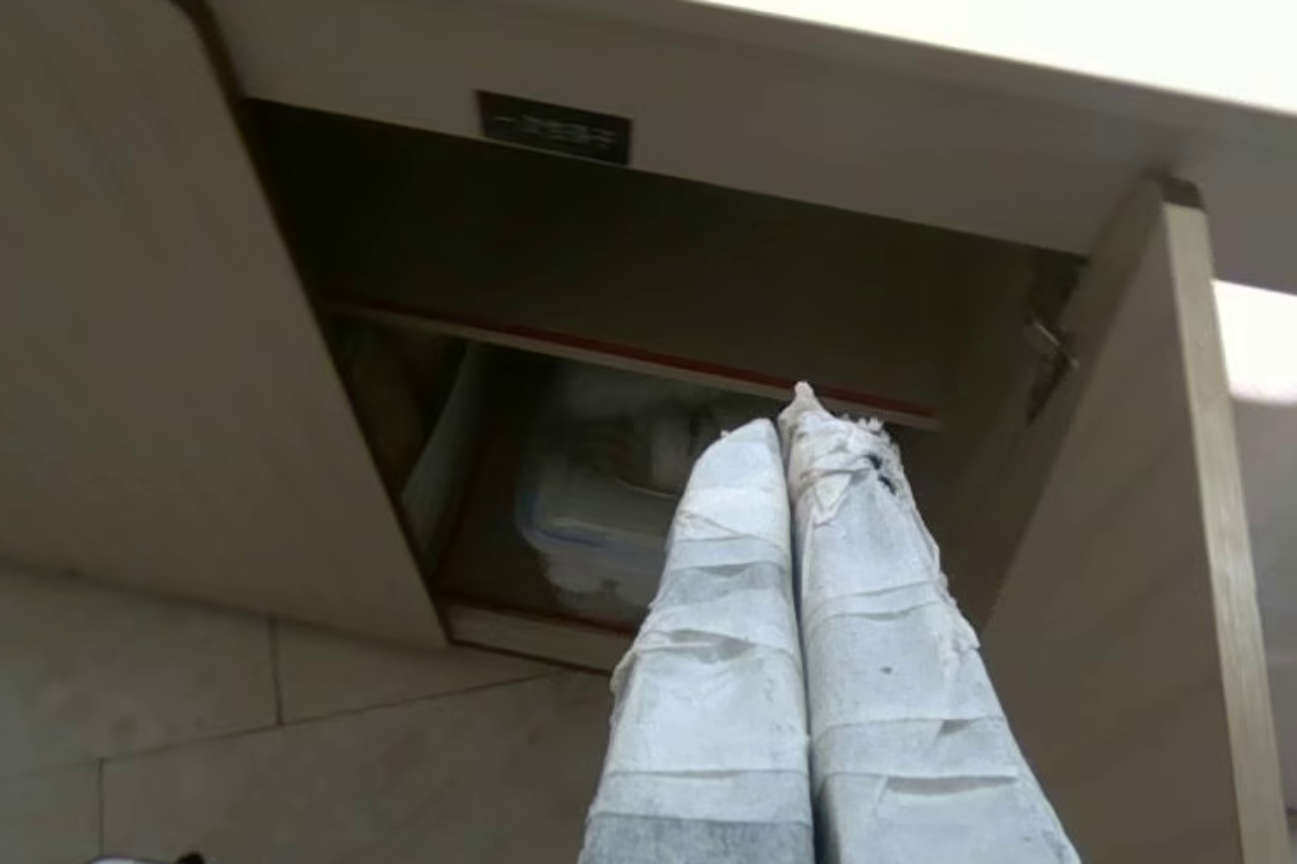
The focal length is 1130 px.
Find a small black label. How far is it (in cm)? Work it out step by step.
Position in the image: (561, 129)
Edges: (478, 114), (629, 142)
Span in pixels = √((629 − 478)² + (142 − 114)²) = 154 px
Physical span ≈ 6.7 cm
Depth = focal length × physical span ÷ span in pixels = 1130 × 6.7 ÷ 154 = 49.2 cm
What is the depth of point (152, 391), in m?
0.765
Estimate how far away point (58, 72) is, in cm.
48.5
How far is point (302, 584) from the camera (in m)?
1.088
